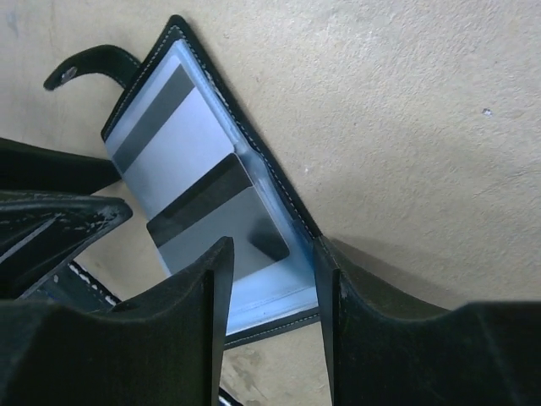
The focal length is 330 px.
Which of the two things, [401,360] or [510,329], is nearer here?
[510,329]

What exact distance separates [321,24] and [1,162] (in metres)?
0.176

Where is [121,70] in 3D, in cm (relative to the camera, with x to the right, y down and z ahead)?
(-8.5, -7.5, 18.1)

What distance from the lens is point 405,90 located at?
0.383 ft

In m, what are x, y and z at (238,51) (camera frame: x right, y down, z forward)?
(-0.016, -0.069, 0.146)

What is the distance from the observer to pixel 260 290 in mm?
173

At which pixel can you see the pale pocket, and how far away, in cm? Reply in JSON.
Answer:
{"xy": [270, 304], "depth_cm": 17.3}

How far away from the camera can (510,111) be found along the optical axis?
0.103 m

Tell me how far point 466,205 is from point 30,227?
191mm

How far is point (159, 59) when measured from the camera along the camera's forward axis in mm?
162

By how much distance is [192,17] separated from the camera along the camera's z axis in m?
0.153

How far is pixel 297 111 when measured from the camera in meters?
0.140

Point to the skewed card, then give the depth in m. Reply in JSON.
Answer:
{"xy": [211, 224], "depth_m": 0.176}

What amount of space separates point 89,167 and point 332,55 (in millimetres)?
157

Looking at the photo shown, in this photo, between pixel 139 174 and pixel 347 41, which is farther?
pixel 139 174

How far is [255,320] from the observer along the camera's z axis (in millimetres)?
181

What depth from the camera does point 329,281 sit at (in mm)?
101

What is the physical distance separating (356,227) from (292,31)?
84 millimetres

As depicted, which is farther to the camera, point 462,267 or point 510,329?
point 462,267
